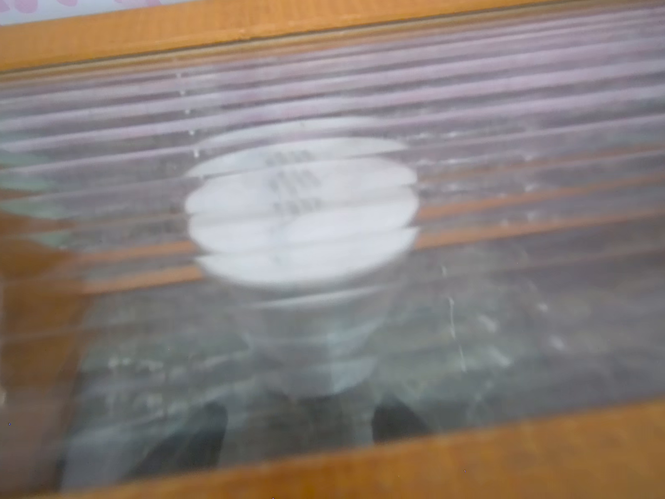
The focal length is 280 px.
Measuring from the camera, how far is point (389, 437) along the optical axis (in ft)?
0.275

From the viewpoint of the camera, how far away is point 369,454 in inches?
3.62

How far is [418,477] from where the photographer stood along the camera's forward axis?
67 millimetres

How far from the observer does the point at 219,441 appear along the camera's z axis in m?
0.075

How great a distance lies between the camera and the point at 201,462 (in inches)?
2.43

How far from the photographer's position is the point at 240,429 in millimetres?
186

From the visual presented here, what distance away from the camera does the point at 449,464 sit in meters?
0.084
